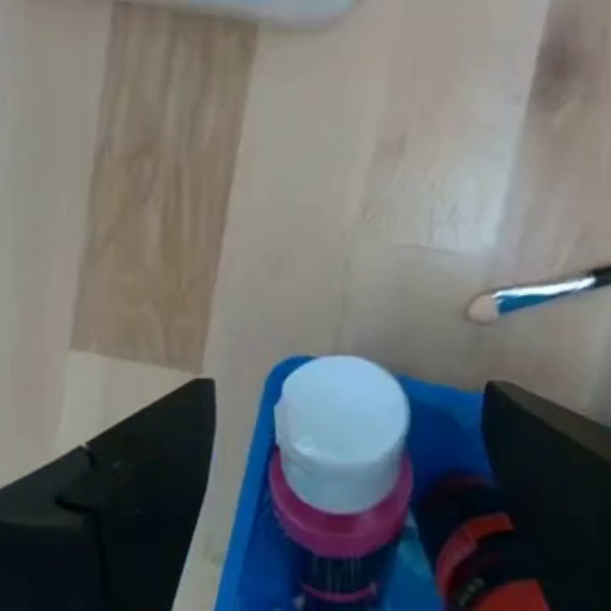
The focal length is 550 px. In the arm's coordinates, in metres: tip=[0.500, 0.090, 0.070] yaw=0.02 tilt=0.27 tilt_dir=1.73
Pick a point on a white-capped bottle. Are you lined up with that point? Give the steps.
White-capped bottle: at (340, 467)
Spot straight below the gripper: (351, 397)
Gap right in the image ≈ -0.002 m
Gap up in the image ≈ -0.012 m
Image right, in the arm's axes = (cos(yaw), sin(yaw)) = (cos(0.02), sin(0.02)) = (1.000, 0.020)
Image up, in the arm's axes = (-sin(yaw), cos(yaw)) = (-0.020, 1.000)
Move = gap right × image right + gap up × image up = -0.002 × (1.000, 0.020) + (-0.012) × (-0.020, 1.000) = (-0.002, -0.012) m
New position = tip + move = (0.500, 0.090) + (-0.002, -0.012) = (0.498, 0.078) m
Distance to move = √((-0.002)² + (-0.012)²) = 0.012 m
Lined up (within 0.02 m)? 0.012 < 0.02, so yes
